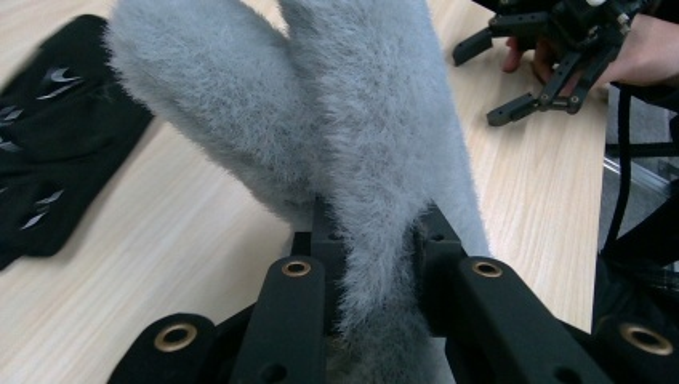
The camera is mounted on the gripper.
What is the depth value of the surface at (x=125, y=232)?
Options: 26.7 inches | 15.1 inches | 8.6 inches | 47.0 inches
8.6 inches
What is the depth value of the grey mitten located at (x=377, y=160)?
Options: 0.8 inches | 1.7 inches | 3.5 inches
3.5 inches
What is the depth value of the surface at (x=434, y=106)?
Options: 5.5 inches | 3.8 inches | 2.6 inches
3.8 inches
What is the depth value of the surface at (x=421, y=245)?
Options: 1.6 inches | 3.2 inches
3.2 inches
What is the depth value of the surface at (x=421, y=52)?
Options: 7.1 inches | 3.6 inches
3.6 inches
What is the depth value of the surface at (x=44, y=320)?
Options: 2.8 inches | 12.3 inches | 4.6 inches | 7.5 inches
7.5 inches
